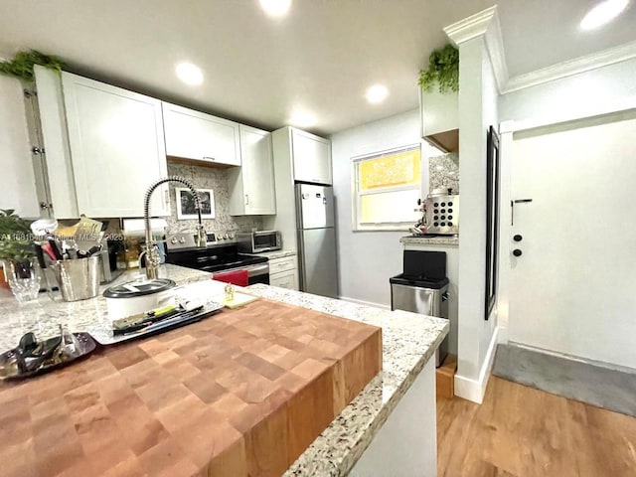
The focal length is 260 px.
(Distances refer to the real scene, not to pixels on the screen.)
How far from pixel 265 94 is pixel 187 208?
143 centimetres

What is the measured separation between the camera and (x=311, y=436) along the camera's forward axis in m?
0.42

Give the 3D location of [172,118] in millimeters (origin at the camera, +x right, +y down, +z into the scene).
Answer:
(-1320, -1086, 2346)

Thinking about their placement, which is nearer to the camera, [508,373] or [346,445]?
[346,445]

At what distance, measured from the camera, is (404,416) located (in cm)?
68

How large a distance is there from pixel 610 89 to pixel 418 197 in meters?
1.58

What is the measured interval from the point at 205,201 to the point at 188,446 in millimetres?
2933

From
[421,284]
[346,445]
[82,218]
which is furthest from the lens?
[421,284]

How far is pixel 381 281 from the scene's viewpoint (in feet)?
10.9

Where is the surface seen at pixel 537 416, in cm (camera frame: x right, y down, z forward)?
(135, 110, 159)

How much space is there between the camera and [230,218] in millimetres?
3193

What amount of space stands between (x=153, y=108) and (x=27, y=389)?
95.5 inches

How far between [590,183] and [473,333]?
156cm

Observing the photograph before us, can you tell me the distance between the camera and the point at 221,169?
3.11m

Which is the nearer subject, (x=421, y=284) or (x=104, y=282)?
(x=104, y=282)

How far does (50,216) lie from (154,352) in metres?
2.04

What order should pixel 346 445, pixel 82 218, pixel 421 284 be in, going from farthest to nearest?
pixel 421 284, pixel 82 218, pixel 346 445

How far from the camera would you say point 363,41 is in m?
1.73

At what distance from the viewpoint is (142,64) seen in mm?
1885

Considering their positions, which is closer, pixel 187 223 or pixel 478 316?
pixel 478 316

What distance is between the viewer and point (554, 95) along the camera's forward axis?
207 centimetres

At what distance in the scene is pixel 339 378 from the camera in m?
0.48

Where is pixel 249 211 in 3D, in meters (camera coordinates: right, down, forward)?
(-0.80, -0.32, 3.03)
